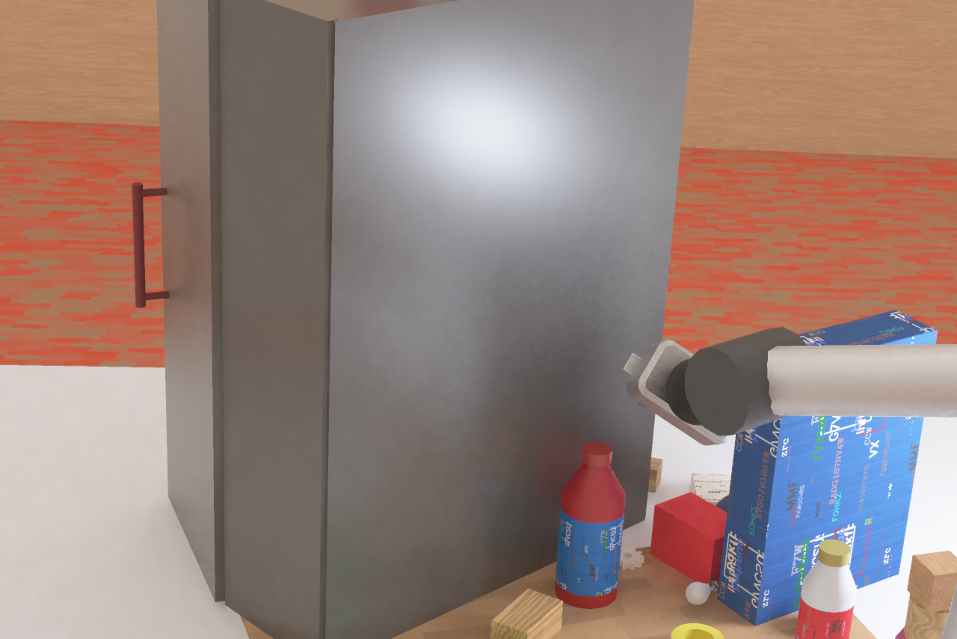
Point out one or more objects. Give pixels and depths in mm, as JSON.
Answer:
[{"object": "box", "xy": [689, 536], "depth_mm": 1937}, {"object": "bulb", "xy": [700, 592], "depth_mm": 1892}]

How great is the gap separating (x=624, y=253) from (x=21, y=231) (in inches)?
116.59

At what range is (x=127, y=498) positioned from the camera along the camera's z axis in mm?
2055

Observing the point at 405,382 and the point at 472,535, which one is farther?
the point at 472,535

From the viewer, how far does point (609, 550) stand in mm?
1867

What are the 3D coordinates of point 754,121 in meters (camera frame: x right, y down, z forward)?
(0.814, -0.585, 5.405)

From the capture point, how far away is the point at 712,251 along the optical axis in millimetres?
4647

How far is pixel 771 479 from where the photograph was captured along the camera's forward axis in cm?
180.7

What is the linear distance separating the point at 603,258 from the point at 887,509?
40.6 centimetres

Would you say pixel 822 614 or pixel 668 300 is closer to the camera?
pixel 822 614

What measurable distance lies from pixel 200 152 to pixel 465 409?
0.356 meters

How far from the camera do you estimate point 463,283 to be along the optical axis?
1.727 meters

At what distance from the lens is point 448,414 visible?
1.772 metres

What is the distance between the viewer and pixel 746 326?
13.799 feet

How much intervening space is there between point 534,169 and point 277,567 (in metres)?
0.458

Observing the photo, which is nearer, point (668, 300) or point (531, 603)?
point (531, 603)

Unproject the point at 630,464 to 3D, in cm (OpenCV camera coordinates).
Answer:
(16.7, 15.9, 201.1)

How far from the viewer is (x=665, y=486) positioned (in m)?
2.141
